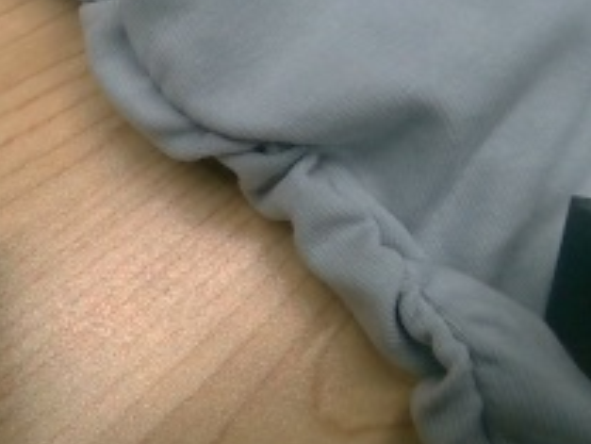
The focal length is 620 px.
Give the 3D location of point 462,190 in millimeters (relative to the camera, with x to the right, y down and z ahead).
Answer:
(25, -5, 99)

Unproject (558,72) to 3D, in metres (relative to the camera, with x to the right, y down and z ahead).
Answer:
(0.042, -0.025, 0.108)

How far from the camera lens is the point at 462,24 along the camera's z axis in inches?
4.12

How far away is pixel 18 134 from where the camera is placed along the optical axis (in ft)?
0.342

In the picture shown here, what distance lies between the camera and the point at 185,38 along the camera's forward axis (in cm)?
9.0

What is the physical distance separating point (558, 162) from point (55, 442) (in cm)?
8.8

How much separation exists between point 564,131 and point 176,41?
0.063 meters

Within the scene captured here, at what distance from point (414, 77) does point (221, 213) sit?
0.038 meters

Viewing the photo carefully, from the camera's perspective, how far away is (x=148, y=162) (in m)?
0.107

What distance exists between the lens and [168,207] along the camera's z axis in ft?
0.345

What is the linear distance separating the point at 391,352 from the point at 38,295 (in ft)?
0.182

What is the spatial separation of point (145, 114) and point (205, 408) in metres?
0.046

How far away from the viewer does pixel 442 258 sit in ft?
0.313

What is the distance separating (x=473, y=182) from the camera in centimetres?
9.9

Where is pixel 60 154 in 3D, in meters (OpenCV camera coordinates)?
(-0.042, -0.012, 0.105)

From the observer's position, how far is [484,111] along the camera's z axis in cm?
10.0

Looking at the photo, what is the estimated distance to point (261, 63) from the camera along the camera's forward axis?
0.303 feet

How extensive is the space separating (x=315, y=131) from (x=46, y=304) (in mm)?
51
